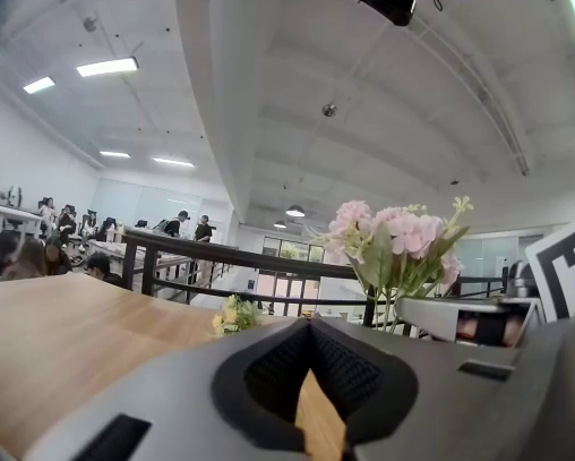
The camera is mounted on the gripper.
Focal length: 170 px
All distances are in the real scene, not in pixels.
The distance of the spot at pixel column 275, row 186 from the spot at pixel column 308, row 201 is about 1.39 m.
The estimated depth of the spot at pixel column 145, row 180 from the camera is 4.30 m.
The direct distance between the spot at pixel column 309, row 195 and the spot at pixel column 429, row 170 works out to 3.90 m.
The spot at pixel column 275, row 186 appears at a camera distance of 5.88 m.
